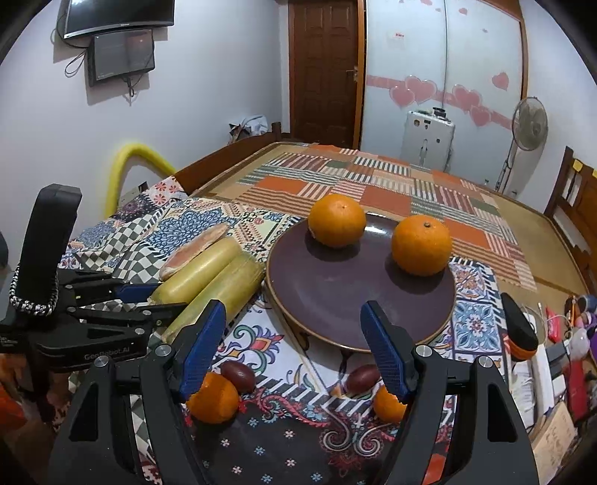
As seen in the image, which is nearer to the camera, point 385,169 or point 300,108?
point 385,169

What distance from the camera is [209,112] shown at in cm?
147.4

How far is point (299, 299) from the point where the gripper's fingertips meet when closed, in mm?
70

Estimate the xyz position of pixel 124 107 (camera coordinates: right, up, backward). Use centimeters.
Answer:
(-90.3, 75.8, -82.8)

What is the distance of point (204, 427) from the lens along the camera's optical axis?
4.67 inches

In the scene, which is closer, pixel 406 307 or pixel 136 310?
pixel 136 310

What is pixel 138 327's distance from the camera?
4.95 inches

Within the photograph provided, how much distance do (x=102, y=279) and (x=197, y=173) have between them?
29.03 inches

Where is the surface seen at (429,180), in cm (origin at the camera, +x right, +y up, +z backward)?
(65.4, 32.1, -92.3)

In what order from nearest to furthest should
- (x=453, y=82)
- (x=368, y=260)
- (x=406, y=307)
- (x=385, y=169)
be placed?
(x=406, y=307), (x=368, y=260), (x=385, y=169), (x=453, y=82)

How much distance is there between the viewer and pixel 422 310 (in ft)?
0.595

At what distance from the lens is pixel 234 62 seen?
57.89 inches

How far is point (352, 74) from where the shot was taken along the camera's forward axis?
191.5cm

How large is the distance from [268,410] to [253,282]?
0.382 feet

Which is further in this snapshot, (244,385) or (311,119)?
(311,119)

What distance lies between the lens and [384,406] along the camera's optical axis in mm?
116

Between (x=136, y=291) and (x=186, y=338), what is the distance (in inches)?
5.73

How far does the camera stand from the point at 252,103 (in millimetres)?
1928

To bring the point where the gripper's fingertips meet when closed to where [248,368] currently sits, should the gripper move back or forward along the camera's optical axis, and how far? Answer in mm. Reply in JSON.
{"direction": "forward", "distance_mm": 23}

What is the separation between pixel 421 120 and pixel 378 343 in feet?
5.672

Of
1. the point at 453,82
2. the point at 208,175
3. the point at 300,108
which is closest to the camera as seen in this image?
the point at 208,175

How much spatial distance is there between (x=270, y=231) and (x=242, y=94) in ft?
6.653

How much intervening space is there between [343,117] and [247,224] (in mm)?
2524

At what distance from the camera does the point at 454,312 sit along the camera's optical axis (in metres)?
0.192

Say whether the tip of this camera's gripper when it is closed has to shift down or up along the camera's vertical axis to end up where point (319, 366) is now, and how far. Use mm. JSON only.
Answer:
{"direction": "down", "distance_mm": 56}

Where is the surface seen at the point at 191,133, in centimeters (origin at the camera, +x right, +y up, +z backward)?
(-70.7, 80.6, -138.3)

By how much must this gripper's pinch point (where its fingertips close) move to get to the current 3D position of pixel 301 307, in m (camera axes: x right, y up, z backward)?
(0.007, -0.014, -0.061)
